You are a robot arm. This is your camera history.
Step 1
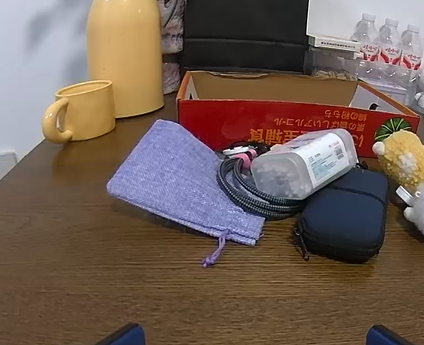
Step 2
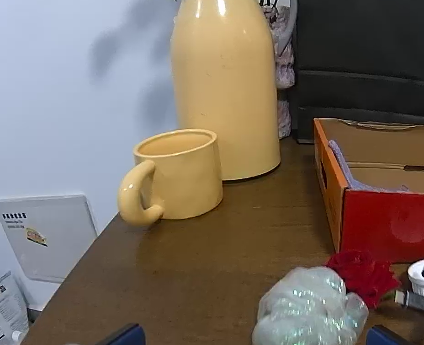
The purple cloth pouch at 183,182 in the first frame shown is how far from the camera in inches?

11.6

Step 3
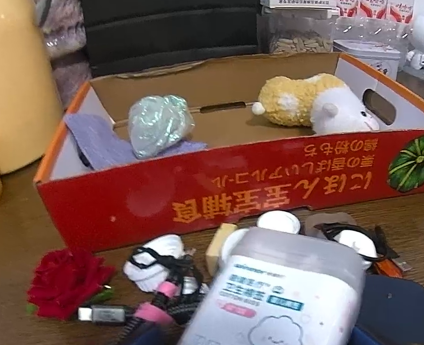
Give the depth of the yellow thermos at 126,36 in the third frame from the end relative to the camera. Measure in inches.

21.3

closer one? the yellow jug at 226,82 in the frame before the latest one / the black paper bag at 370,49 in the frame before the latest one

yellow jug

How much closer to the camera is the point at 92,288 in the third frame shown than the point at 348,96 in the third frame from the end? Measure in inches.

17.0

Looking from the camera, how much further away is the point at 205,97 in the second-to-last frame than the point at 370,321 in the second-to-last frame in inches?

8.4

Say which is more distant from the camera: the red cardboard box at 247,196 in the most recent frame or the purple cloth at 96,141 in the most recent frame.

purple cloth

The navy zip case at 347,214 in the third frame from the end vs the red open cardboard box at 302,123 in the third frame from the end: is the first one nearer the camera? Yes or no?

yes

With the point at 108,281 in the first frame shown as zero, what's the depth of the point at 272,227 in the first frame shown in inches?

2.1

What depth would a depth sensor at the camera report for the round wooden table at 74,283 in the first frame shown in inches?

9.2

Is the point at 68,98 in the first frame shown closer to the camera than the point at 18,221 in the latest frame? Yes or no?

no

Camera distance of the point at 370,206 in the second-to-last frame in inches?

9.3

